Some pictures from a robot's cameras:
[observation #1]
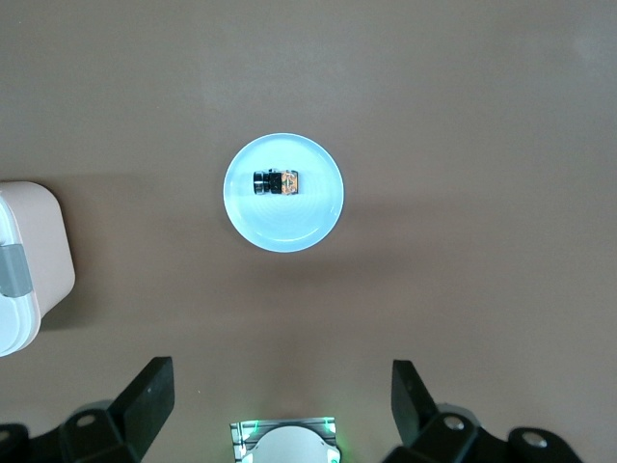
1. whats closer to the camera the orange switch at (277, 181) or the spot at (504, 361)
The orange switch at (277, 181)
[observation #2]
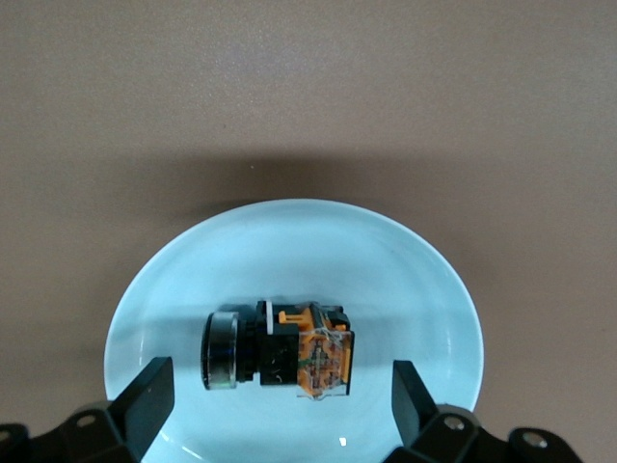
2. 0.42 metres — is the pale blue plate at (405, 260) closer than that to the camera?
Yes
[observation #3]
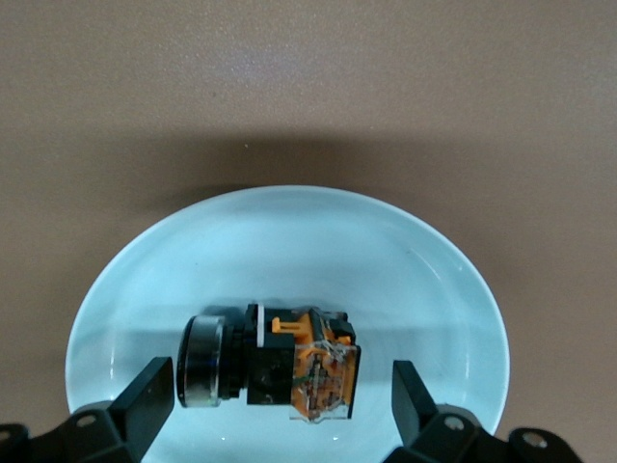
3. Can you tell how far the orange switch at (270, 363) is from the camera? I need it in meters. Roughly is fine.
Roughly 0.14 metres
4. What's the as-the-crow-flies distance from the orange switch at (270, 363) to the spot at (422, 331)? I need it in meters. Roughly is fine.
Roughly 0.07 metres
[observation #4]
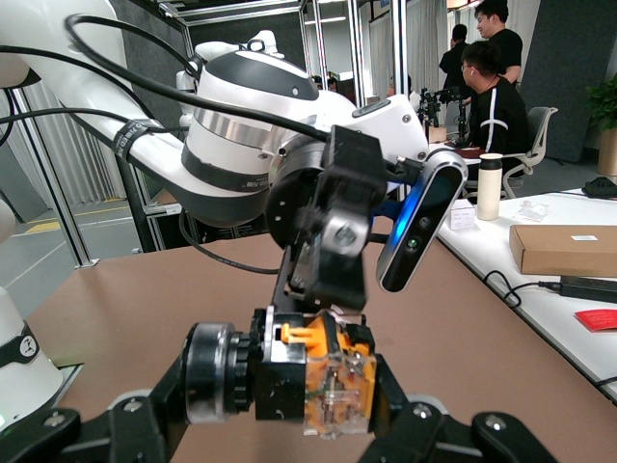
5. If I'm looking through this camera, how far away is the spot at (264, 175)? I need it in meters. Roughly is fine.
Roughly 0.34 metres
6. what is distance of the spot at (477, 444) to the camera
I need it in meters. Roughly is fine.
Roughly 0.10 metres
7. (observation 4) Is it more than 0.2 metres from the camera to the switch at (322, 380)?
No
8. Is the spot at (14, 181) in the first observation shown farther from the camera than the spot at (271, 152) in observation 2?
Yes
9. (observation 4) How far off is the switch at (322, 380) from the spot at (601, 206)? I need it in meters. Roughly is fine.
Roughly 1.47 metres
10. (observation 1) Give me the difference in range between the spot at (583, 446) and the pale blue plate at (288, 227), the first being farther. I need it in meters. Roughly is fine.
Roughly 0.13 metres
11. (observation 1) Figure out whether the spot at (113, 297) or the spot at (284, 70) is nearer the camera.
The spot at (284, 70)
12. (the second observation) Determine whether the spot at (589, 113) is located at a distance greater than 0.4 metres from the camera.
No
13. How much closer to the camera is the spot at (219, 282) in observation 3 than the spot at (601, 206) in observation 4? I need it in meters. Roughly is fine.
1.07 metres
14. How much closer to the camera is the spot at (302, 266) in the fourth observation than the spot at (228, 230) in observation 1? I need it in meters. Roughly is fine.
0.38 metres
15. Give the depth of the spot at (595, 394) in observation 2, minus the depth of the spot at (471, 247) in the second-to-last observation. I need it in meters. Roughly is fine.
0.06 metres
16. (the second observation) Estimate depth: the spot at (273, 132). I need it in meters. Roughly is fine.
Roughly 0.17 metres
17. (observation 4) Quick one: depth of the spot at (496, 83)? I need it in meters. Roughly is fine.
Roughly 2.42 metres
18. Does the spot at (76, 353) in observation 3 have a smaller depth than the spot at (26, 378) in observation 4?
Yes
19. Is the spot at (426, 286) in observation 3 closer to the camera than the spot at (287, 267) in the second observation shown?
Yes
